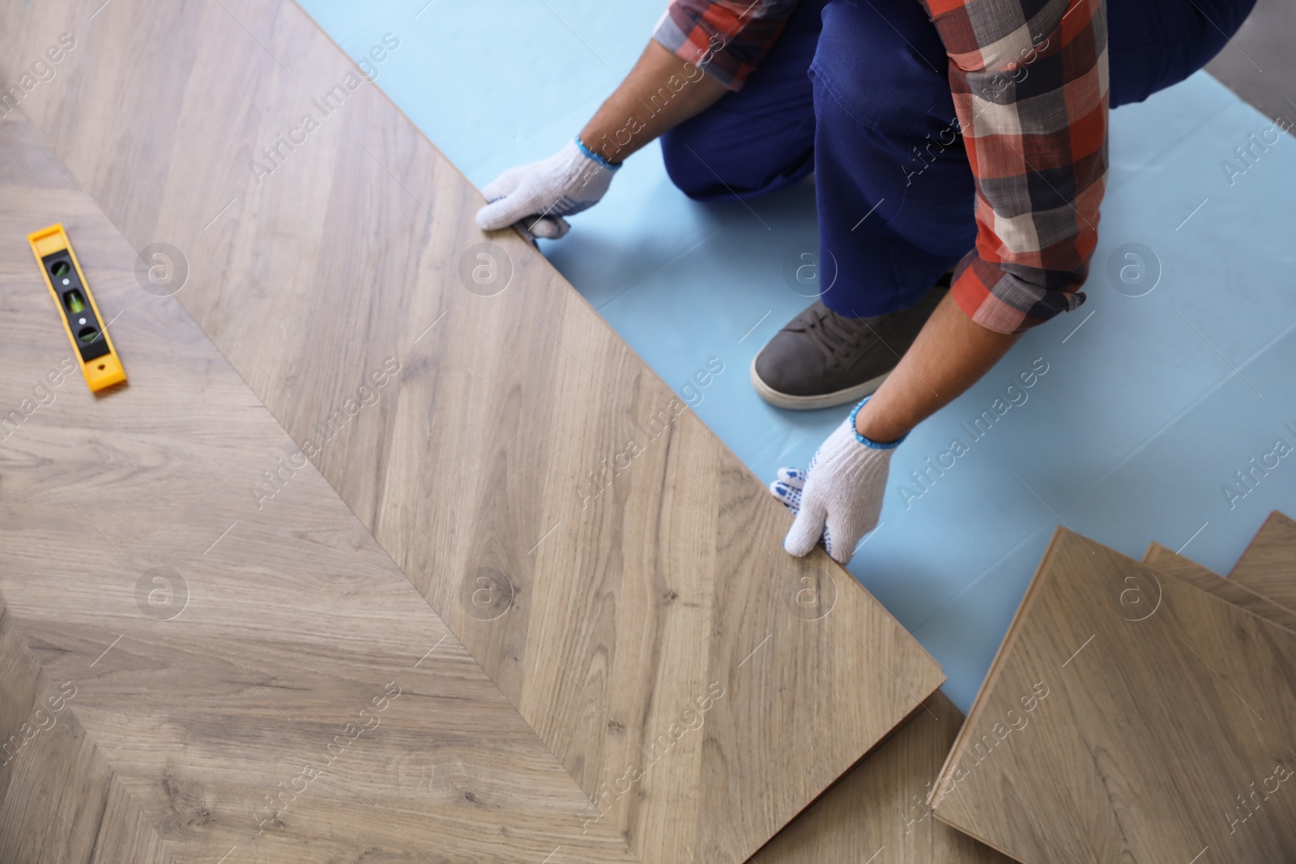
Question: Compute the depth of the spot at (662, 58) in camera coordinates. (in meters)
Answer: It's 1.36 meters away.

Question: Depth to the gray sneaker, please. (in meters)
Answer: It's roughly 1.45 meters from the lens.

Question: Need the farther of the spot at (615, 265) and the white knitted work glove at (836, 492) from the camera.
Answer: Looks like the spot at (615, 265).

Question: How distant is the yellow spirit level at (77, 307) from the white knitted work glove at (836, 492) in meters?
Answer: approx 0.87 meters

